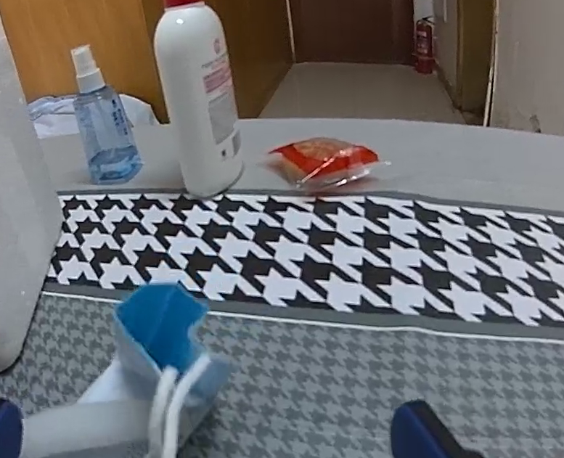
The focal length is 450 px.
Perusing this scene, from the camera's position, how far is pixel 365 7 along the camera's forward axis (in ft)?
11.005

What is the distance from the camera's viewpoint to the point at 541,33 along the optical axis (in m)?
1.178

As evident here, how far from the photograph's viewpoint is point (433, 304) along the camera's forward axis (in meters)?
0.233

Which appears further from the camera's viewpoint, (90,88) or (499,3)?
(499,3)

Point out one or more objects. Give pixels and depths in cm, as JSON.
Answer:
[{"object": "red snack packet", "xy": [325, 158], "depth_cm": 32.8}, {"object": "blue spray bottle", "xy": [104, 129], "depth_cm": 36.1}, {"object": "pump bottle", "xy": [198, 100], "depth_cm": 30.1}, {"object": "strip", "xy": [89, 427], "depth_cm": 14.8}]

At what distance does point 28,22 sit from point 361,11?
2818mm

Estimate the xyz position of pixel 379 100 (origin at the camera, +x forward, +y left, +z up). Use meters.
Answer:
(2.793, -0.653, 0.840)

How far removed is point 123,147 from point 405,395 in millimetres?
313

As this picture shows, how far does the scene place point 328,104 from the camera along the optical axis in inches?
108.17

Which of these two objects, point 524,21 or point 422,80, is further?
point 422,80

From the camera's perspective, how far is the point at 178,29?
10.94 inches

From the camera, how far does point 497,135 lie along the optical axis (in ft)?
1.373

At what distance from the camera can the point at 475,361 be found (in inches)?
7.81

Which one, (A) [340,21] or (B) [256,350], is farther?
(A) [340,21]

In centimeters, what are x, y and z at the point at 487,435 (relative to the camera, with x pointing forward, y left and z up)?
(16.4, -9.3, -8.5)

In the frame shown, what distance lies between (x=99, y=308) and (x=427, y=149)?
30.9 centimetres

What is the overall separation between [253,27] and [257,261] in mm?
2539

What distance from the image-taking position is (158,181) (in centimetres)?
37.7
